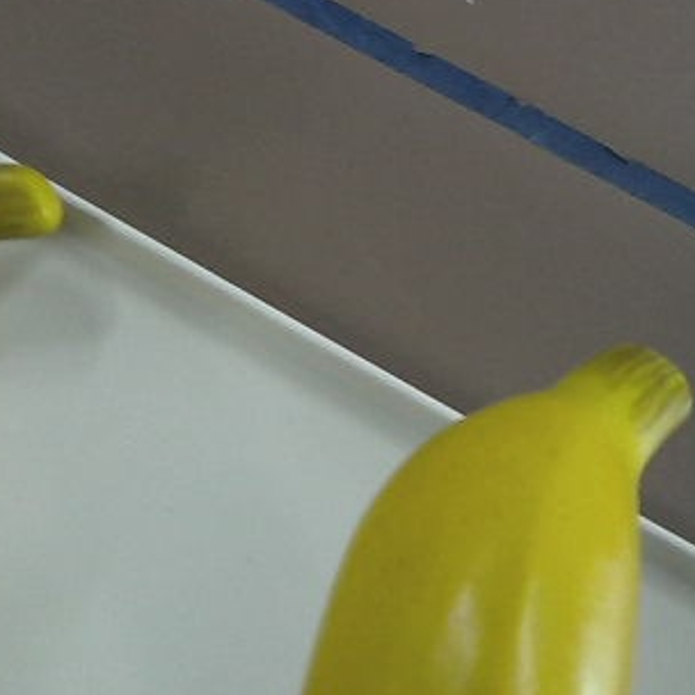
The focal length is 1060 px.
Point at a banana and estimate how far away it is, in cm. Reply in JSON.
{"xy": [483, 600], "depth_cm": 14.1}
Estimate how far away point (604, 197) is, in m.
0.307
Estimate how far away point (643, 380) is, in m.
0.193
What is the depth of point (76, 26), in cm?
29.0
